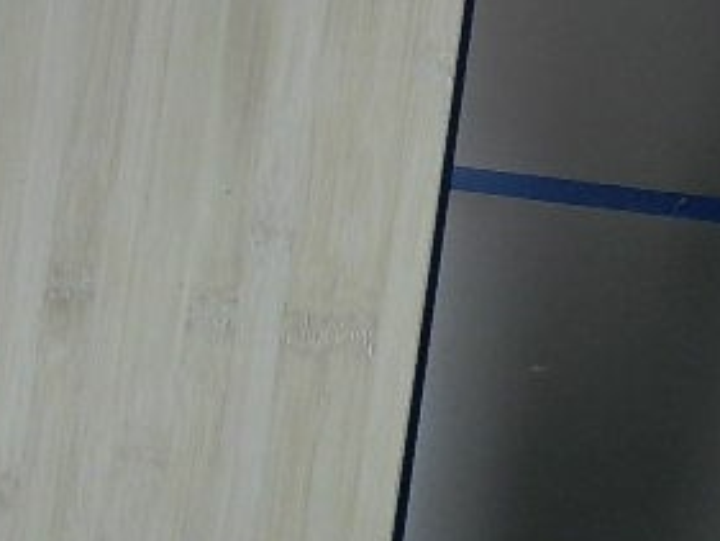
Range to the point at 37,119? Roughly is fine.
19 inches.
Depth to the point at 14,508, please. Roughly is fine.
20 inches.
What's the depth to the point at 572,439? Roughly is fine.
19 inches.
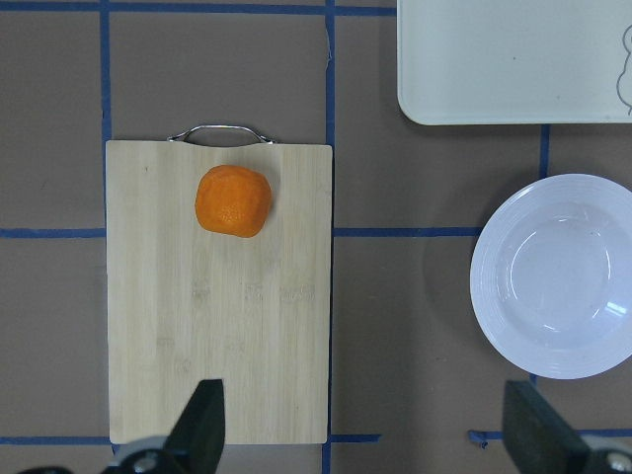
Range to the point at 485,168? Roughly is fine.
20 inches.
Depth to the point at 58,406, please. Roughly is fine.
20 inches.
What's the depth to the point at 47,164? Roughly is fine.
19 inches.
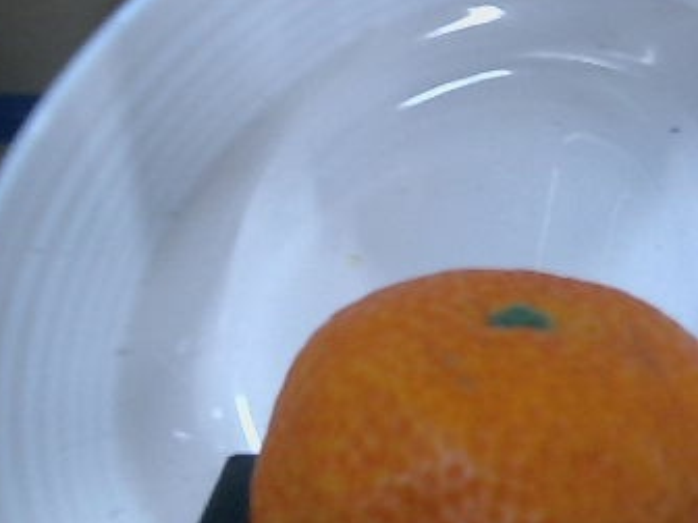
Range to the point at 514,372? Roughly is fine.
5 inches.
Depth to the point at 206,171, please. Roughly is fine.
7 inches.
What's the depth to the point at 426,77? Roughly is fine.
7 inches.
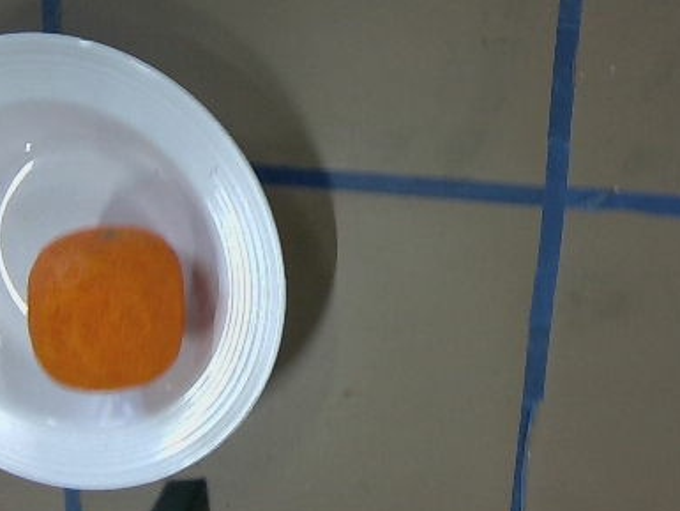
Range to the point at 158,94? Roughly is fine.
14 inches.
Depth to the point at 574,464, please. Roughly is fine.
16 inches.
What's the depth to the point at 101,160? Roughly is fine.
16 inches.
